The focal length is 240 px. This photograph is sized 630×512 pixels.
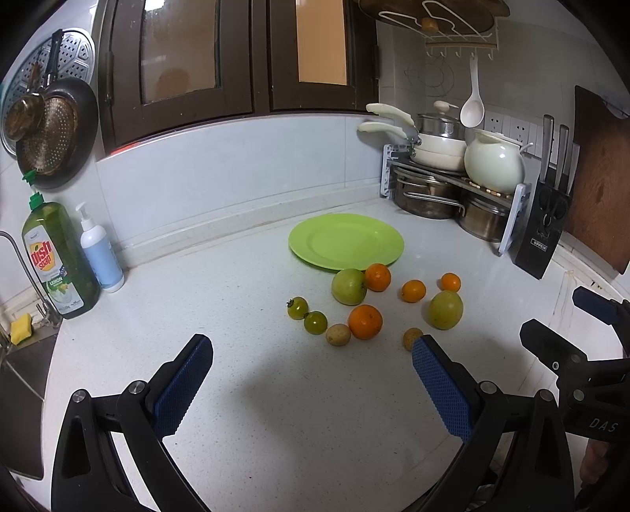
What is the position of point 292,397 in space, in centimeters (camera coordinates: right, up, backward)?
(-2.1, -13.5, -22.4)

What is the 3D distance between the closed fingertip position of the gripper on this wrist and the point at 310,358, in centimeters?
15.3

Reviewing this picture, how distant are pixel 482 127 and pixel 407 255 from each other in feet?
1.625

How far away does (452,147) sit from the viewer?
0.475 meters

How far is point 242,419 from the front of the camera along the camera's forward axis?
202mm

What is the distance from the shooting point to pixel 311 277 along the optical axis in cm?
39.3

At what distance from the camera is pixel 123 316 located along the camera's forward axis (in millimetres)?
314

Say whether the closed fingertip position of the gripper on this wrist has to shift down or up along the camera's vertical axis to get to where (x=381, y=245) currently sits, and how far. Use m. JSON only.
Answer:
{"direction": "up", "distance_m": 0.076}

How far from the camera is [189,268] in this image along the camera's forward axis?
426 millimetres

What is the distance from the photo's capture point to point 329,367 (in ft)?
0.836

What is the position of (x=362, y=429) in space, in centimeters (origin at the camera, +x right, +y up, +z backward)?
(4.8, -15.6, -19.1)

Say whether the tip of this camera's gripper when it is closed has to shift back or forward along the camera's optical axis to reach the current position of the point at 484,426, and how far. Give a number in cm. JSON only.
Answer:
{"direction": "back", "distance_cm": 8.6}

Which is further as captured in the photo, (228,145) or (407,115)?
(407,115)

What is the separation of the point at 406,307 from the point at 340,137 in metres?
0.458

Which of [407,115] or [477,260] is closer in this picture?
[477,260]

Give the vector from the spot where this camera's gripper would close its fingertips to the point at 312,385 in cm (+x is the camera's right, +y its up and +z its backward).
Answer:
(0.0, -9.1, -10.6)

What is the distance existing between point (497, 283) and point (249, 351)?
43.5 centimetres

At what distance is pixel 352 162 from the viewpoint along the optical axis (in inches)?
24.19

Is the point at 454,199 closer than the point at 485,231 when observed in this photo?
No

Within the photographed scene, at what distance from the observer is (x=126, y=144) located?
36.2 centimetres

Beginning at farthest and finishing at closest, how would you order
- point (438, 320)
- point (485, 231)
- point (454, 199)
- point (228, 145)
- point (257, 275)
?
point (454, 199) > point (485, 231) > point (228, 145) > point (257, 275) > point (438, 320)

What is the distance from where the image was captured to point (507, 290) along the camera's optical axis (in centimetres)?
33.8

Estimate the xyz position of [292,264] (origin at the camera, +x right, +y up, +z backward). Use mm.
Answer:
(-35, 5, -424)

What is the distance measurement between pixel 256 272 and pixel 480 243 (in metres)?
0.508

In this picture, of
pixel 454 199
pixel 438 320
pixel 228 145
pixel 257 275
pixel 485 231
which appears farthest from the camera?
pixel 454 199

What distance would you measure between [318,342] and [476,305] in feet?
0.837

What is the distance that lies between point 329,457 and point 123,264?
532 millimetres
